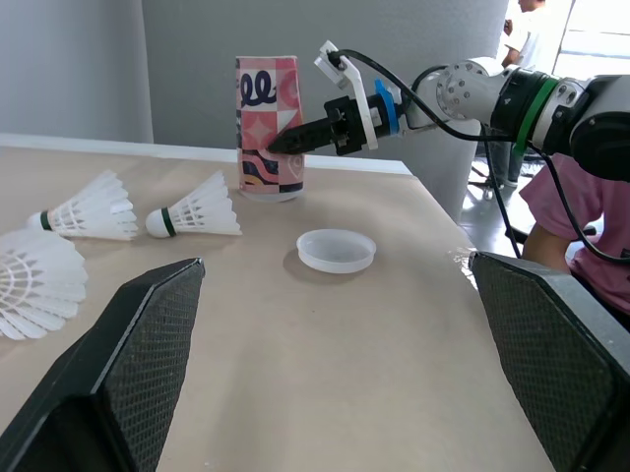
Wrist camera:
Input: Can you tell how far pixel (x=291, y=271) is from the camera? Use cm.
Output: 29.9 cm
Input: So how far away from us is pixel (x=280, y=233) in this picture? Use cm.
Output: 36.0 cm
Input: Which is at less depth: pixel (x=74, y=55) or pixel (x=409, y=97)?
Output: pixel (x=409, y=97)
